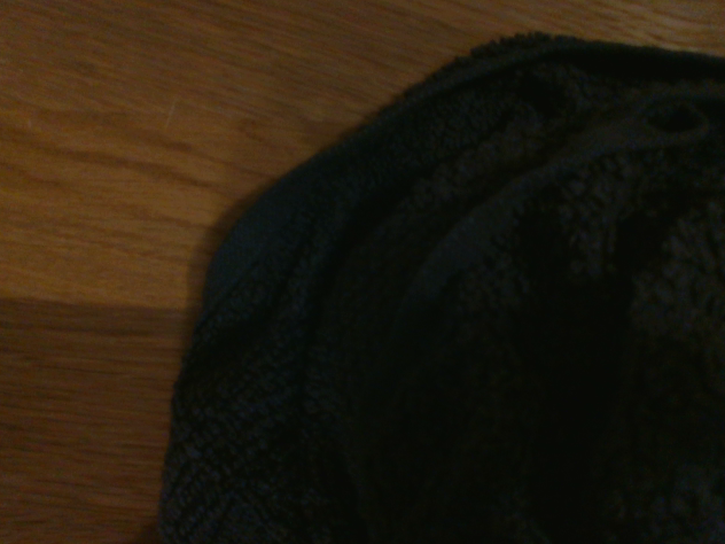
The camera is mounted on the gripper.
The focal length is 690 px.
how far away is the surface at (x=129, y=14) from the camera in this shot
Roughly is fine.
0.19 meters
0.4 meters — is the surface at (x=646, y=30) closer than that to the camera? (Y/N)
Y
